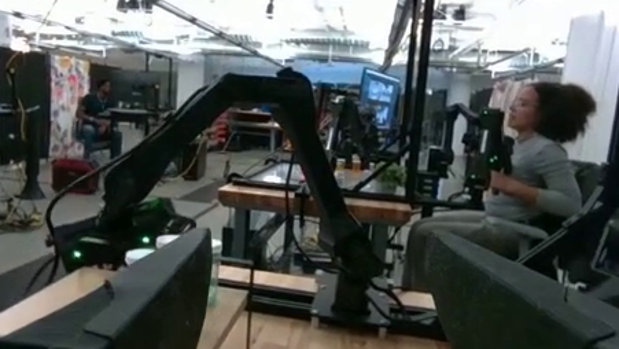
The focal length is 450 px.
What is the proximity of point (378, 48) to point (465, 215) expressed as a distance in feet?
11.760

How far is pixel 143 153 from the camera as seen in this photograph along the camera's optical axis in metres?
0.607

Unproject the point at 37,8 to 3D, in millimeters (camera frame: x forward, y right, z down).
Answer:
(4772, -3040, -1851)

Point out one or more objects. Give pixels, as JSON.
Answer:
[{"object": "person", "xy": [526, 177]}]

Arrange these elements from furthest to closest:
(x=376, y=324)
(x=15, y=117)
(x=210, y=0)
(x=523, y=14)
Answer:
(x=210, y=0) → (x=523, y=14) → (x=15, y=117) → (x=376, y=324)

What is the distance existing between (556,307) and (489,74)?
520.1 centimetres

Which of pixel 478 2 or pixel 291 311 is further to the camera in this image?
pixel 478 2

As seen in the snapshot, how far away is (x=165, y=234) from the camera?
584 mm

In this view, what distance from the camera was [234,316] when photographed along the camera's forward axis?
0.419 metres

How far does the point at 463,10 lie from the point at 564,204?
3.578 metres

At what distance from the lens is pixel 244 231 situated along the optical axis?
1834mm

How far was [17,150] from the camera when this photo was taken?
147.16 inches

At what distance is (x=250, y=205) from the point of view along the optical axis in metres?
1.723

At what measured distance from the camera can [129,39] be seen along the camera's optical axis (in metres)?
5.008

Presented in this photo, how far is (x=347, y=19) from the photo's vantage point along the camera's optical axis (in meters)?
4.901

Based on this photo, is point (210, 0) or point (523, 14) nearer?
point (523, 14)

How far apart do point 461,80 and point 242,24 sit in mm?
2498

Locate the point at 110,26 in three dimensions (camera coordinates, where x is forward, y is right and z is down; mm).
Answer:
(4953, -2283, -1692)
